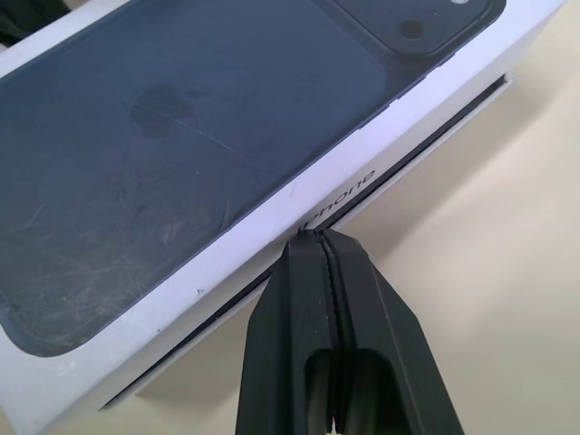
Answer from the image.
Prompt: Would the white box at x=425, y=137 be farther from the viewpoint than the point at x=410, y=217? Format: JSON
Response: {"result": false}

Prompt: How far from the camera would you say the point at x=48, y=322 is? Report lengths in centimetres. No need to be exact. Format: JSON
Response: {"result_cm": 8}

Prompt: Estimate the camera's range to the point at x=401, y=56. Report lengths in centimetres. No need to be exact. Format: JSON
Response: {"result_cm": 10}

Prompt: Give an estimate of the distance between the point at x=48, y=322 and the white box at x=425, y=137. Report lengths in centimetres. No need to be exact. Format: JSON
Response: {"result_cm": 11}

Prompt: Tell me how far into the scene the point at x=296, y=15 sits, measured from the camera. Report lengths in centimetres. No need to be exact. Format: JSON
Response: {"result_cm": 11}

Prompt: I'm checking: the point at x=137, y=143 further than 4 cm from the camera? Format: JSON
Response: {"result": true}

